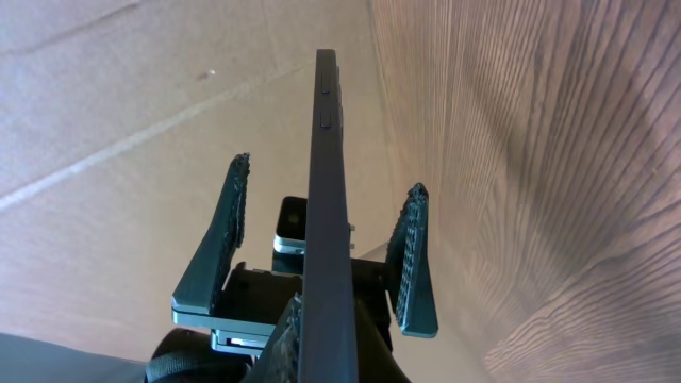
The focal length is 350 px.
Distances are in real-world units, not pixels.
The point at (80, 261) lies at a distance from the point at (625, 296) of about 72.0cm.
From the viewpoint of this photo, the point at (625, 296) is 29.6cm away.
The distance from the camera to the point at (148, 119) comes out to 43.7cm.
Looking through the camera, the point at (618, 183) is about 24.5cm away.
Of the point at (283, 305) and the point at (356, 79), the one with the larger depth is the point at (356, 79).
